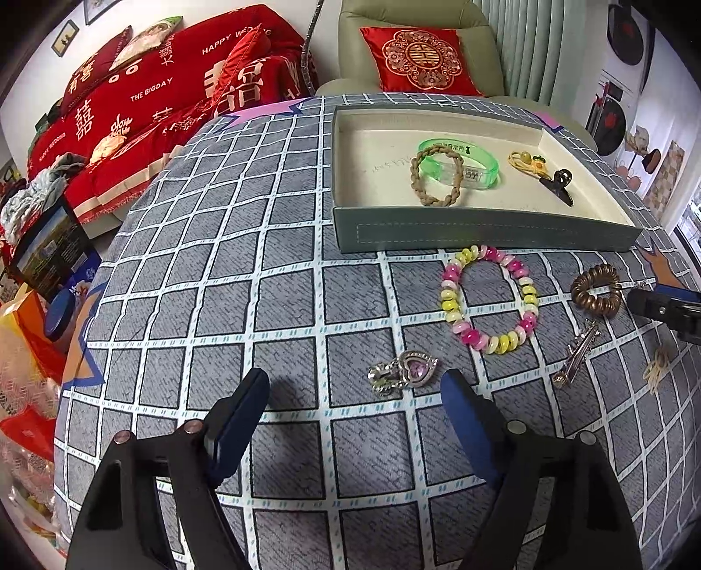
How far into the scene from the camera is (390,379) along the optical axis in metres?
0.120

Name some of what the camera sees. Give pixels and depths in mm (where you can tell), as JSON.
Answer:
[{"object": "grey checked tablecloth", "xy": [210, 307], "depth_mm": 150}, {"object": "heart pendant", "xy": [405, 371], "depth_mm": 121}, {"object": "green bangle", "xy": [488, 176]}, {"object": "grey tray", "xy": [482, 236], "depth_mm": 156}, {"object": "red cushion", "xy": [420, 59]}, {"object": "pink-and-yellow bead bracelet", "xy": [489, 298]}]

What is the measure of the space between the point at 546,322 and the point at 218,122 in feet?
1.825

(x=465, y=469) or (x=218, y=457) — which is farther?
(x=465, y=469)

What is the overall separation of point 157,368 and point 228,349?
5.2 cm

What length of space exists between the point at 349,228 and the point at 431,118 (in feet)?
0.766

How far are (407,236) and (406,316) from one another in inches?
1.93

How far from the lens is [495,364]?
0.403 feet

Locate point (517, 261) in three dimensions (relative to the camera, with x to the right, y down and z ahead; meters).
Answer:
(0.106, -0.025, 0.150)

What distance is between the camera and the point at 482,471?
0.062 metres

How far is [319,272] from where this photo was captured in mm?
159

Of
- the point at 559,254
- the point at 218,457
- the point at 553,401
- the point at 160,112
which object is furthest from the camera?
the point at 160,112

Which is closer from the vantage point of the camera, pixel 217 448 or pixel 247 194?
pixel 217 448

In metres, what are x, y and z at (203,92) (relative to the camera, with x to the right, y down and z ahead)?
(-0.774, -1.069, 0.920)

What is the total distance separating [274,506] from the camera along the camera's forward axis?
90 millimetres

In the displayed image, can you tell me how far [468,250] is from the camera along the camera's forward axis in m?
0.157

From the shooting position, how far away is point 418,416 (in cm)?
11.3

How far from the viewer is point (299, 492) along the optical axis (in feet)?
0.312
